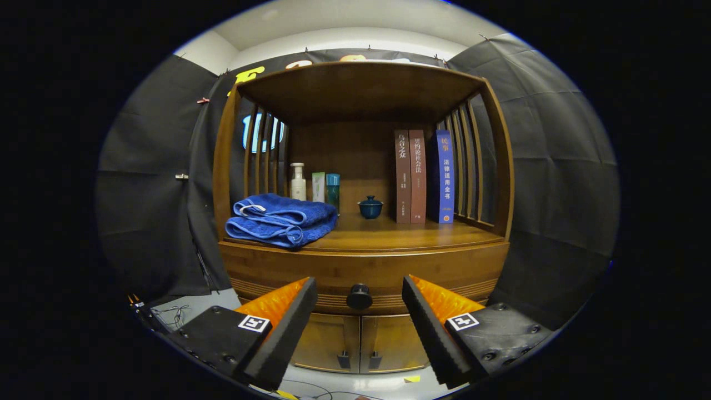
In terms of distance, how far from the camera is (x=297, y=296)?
0.106 meters

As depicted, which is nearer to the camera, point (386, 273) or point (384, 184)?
point (386, 273)

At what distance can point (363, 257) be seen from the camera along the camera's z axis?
0.840ft

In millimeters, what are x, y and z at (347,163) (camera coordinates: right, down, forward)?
(-41, -167, 591)

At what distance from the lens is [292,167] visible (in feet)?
1.615

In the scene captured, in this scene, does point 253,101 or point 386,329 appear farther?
point 253,101

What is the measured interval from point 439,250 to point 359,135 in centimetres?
49.5

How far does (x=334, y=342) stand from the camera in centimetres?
28.7

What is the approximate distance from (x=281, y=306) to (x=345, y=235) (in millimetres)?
251

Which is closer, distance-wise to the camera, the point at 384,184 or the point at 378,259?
the point at 378,259

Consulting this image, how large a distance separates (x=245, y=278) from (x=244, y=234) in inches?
3.75

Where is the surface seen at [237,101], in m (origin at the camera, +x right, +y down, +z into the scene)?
(-0.264, -0.262, 0.256)

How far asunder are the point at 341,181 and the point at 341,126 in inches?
8.96

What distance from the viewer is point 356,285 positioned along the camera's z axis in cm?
25.8

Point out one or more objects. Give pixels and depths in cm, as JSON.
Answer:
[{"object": "brown wooden cabinet", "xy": [502, 167], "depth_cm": 25.0}, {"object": "closed wooden drawer", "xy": [333, 271], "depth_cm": 26.1}, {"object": "folded blue towel", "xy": [280, 219], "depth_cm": 28.6}, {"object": "dark teal lidded cup", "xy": [371, 207], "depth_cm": 48.7}, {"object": "worktop", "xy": [389, 236], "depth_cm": 33.4}]

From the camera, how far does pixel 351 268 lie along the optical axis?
25.9 cm

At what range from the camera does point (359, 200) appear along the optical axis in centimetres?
60.6

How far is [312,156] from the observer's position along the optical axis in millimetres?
589
